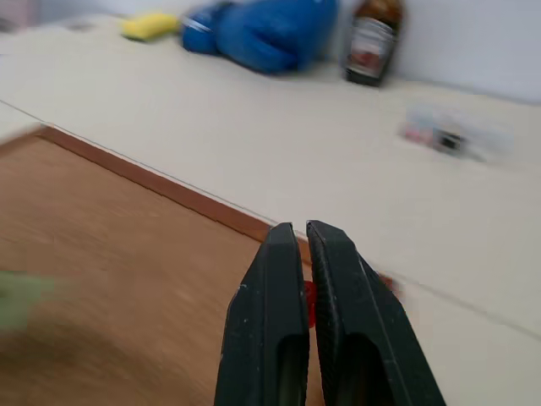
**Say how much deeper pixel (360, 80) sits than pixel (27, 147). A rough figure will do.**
207 mm

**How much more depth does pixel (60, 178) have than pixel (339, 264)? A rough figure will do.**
226 mm

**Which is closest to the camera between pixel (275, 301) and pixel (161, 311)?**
pixel (275, 301)

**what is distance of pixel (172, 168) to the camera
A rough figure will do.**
345 mm

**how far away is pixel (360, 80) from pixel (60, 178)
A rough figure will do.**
456 mm

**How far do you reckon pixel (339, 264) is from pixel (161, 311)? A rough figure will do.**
155 mm

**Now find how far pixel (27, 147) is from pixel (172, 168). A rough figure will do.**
148 mm

